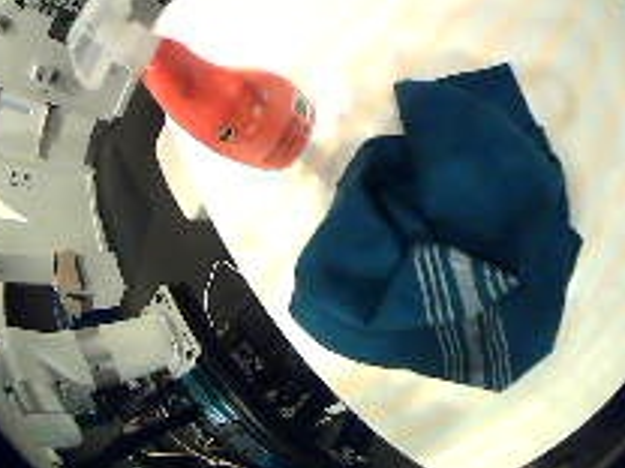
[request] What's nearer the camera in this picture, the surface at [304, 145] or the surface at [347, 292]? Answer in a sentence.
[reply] Between the surface at [304, 145] and the surface at [347, 292], the one closer to the camera is the surface at [347, 292].
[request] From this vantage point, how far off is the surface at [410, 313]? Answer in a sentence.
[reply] Judging by eye, the surface at [410, 313] is 0.157 meters from the camera.
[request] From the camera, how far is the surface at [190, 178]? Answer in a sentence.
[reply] The camera sees the surface at [190, 178] at a depth of 0.864 meters.
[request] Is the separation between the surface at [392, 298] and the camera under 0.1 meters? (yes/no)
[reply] No.
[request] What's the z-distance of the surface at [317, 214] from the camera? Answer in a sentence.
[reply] Seen from the camera, the surface at [317, 214] lies at a depth of 0.288 meters.
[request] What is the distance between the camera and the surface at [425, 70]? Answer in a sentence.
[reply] From where the picture was taken, the surface at [425, 70] is about 0.211 meters away.
